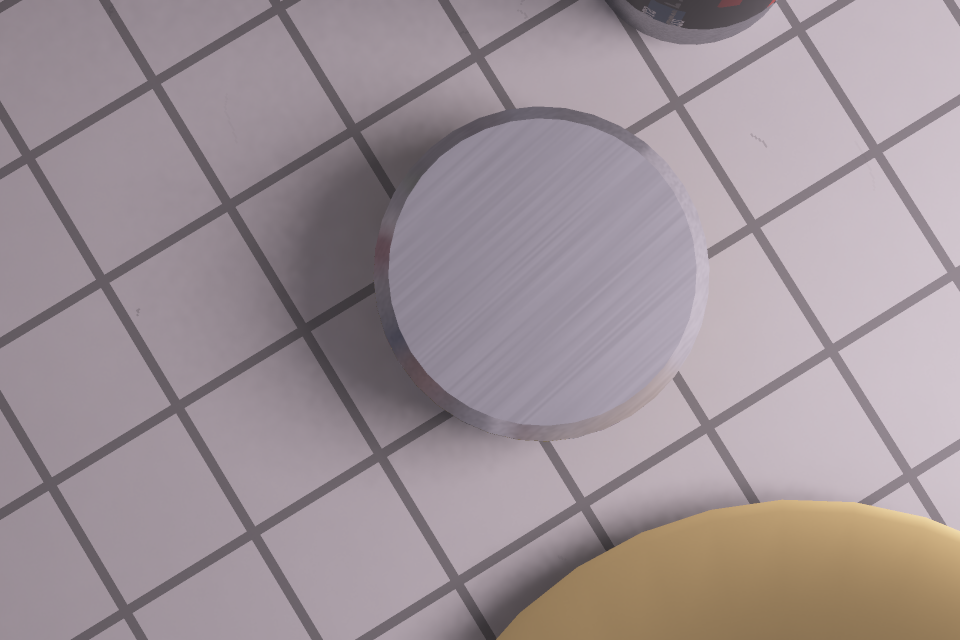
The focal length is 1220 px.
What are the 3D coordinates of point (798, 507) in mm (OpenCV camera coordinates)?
(84, 49, 322)

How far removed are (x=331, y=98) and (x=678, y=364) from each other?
0.122 m

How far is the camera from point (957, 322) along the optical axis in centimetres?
34.0

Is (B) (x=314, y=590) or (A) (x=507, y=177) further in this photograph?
(B) (x=314, y=590)

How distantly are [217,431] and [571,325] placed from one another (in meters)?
0.105

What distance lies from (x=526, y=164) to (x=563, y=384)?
0.183 ft

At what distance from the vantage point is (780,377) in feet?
1.111

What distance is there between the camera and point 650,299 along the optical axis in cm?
30.4

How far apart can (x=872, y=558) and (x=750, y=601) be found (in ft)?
0.112

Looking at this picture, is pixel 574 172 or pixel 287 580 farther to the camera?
pixel 287 580

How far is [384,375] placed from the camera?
0.338m

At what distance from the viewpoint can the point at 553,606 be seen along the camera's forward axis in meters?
0.320

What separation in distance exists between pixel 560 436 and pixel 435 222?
62 mm

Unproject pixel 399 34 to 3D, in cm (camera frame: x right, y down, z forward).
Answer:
(-2.3, -8.0, 34.3)

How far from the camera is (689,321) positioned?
0.304 meters

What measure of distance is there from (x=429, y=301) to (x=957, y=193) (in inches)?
6.08

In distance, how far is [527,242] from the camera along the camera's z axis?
30.5cm

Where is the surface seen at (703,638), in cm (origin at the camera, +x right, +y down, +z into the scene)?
(6.0, 8.5, 32.5)

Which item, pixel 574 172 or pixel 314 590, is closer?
pixel 574 172

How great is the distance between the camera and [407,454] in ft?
1.104

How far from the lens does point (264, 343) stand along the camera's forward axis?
0.338m
